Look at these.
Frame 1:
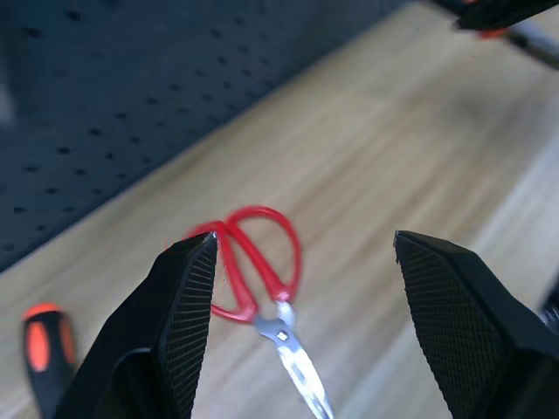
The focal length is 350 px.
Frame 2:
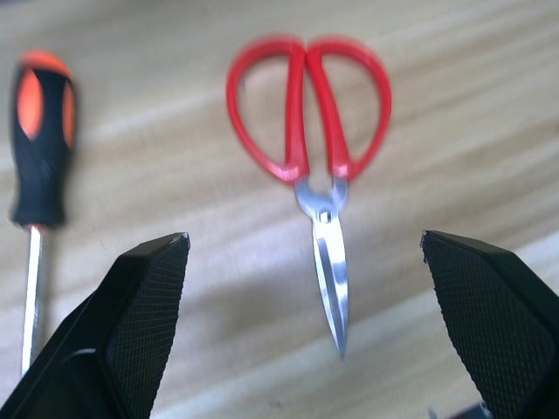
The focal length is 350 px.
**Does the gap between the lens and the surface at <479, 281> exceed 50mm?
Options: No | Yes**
Yes

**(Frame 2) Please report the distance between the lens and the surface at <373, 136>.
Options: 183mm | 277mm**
183mm

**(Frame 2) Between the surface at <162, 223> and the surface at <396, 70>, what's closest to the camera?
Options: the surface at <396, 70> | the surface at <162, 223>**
the surface at <162, 223>

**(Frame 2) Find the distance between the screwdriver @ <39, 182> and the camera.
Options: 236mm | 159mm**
159mm

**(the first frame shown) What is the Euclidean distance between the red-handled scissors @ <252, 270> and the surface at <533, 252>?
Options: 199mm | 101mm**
199mm

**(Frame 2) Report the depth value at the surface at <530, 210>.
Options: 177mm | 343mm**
177mm

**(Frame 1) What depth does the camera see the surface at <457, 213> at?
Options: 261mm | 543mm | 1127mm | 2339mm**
261mm

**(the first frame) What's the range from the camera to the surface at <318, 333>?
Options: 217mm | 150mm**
217mm

